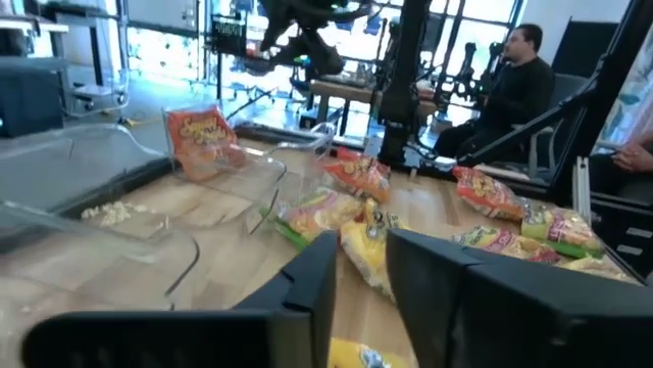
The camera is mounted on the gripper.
(1) Compute the depth difference, the person at <520, 92> minus the yellow packet at <363, 245>. (in feet)
Solution: 5.9 ft
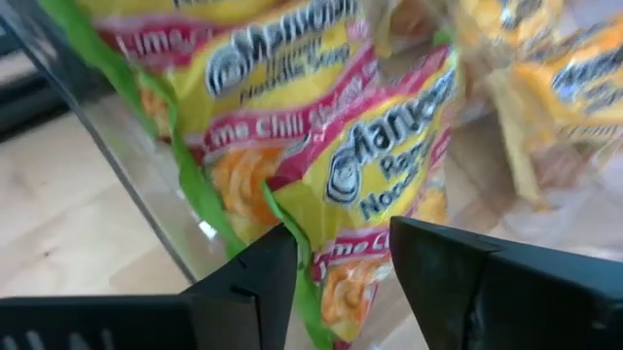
(2) Compute the depth difference, the point at <95, 86> minus the green-and-pink packet at <389, 185>. (in feet)
Solution: 0.2 ft
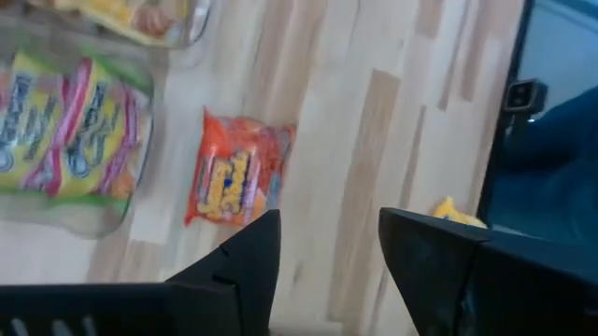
(3) Compute the depth difference, the point at <333, 204> minus the red packet at <230, 173>. (in feet)
Solution: 0.2 ft
